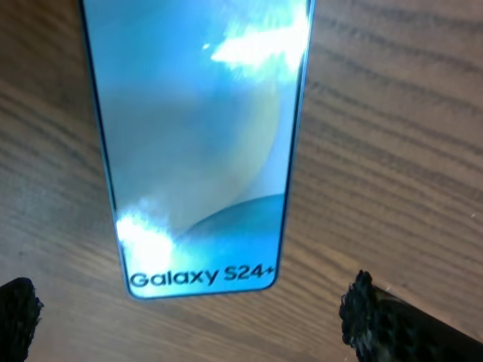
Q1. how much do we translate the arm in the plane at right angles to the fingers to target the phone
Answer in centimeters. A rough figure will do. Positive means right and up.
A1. [0, 3]

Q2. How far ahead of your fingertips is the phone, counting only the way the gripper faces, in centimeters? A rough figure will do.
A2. 5

